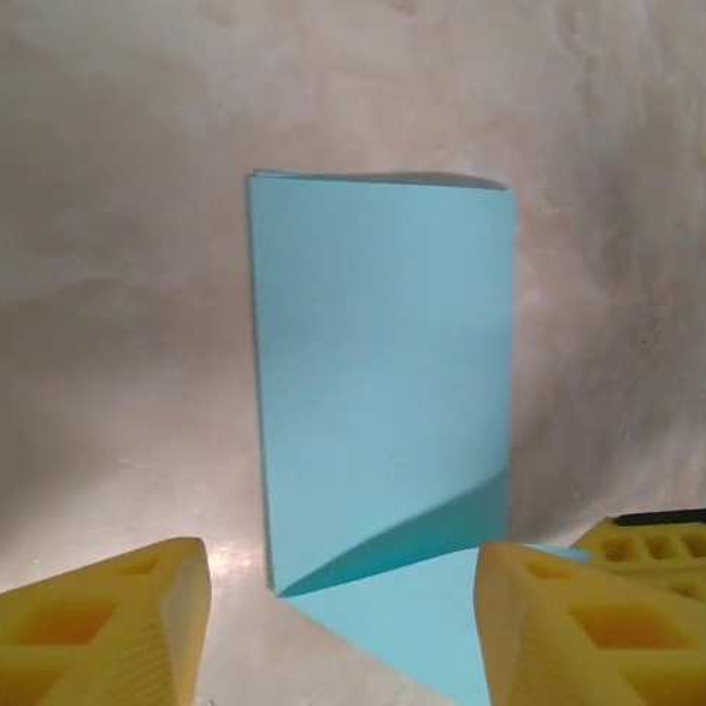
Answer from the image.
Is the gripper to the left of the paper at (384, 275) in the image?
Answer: Yes.
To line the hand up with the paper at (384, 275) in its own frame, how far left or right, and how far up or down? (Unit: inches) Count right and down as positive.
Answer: (0.4, -0.9)
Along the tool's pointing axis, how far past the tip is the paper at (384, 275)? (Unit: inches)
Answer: 3.1
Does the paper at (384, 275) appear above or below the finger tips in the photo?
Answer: Above.
